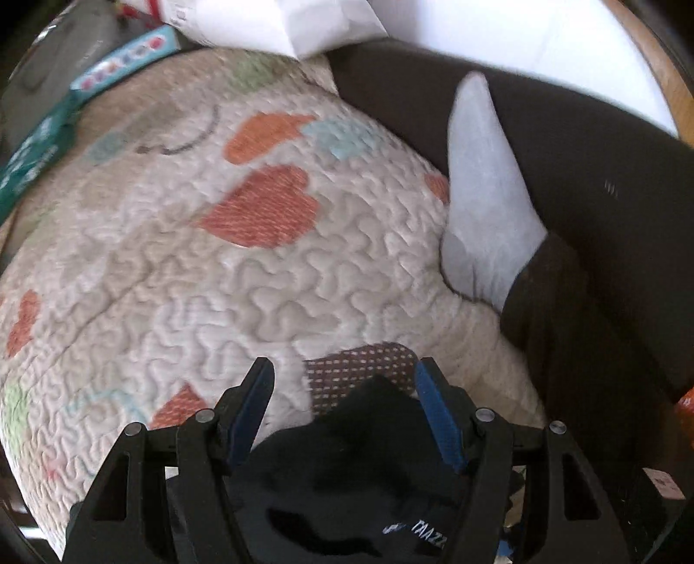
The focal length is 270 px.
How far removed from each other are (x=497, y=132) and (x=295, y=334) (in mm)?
228

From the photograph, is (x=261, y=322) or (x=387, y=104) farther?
(x=387, y=104)

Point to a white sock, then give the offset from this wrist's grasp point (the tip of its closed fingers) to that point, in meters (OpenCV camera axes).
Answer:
[485, 195], offset (0.115, -0.113, 0.056)

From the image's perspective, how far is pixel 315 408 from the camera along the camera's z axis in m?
0.150

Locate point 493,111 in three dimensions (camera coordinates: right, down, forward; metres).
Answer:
(0.130, -0.158, 0.167)

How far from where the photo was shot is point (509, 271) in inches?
6.65

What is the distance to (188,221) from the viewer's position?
185mm

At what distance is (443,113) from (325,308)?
23.3 centimetres

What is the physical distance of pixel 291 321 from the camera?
0.170 meters

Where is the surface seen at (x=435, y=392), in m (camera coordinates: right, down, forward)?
(0.032, 0.036, 0.087)

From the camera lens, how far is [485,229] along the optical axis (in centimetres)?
18.7

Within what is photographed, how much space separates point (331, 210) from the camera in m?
0.201

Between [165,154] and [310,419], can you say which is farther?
[165,154]

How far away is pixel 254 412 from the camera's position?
0.085 metres

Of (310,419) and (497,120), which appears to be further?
(497,120)

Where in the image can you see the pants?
(347,468)

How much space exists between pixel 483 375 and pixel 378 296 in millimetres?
95

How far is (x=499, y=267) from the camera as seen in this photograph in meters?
0.176

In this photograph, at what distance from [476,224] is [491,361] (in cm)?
10.8
